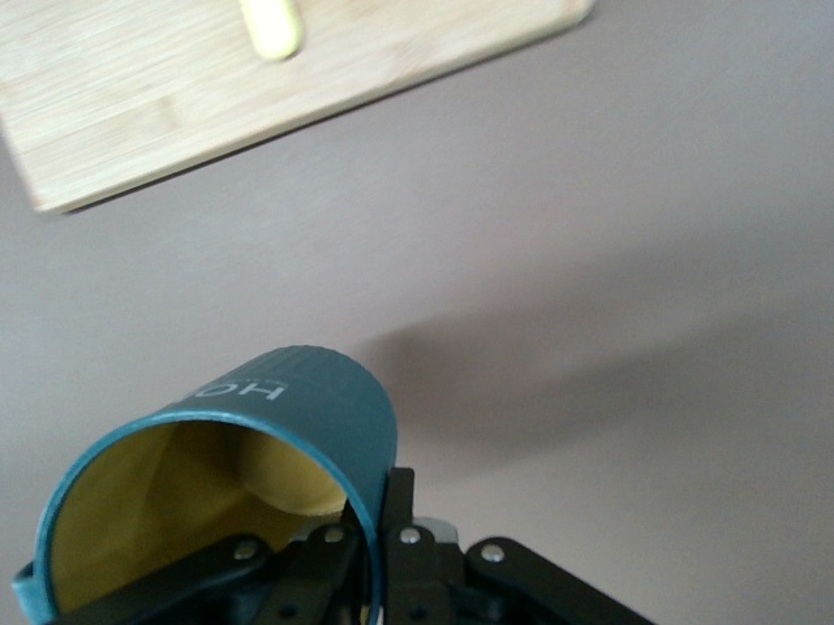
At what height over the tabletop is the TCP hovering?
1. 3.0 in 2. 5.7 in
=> 2. 5.7 in
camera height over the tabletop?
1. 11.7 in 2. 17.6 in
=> 1. 11.7 in
